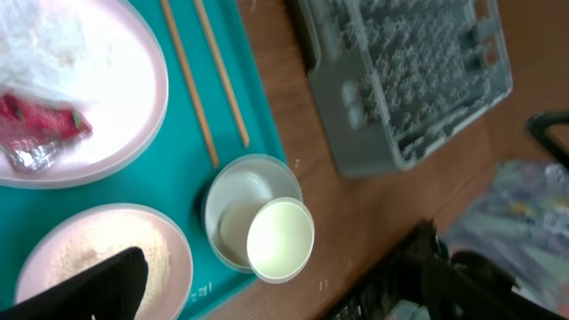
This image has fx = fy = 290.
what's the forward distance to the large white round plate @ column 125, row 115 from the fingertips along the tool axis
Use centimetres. Approximately 19.7 cm.
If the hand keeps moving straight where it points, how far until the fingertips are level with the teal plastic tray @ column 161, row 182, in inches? Approximately 7.3 in.
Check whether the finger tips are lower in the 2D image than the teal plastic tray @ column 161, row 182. Yes.
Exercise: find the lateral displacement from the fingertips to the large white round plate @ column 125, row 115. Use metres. Left by 0.153 m.
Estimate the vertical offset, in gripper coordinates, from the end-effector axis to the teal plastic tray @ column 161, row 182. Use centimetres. Down by 7.8 cm.
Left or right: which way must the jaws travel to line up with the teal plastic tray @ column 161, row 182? Left.
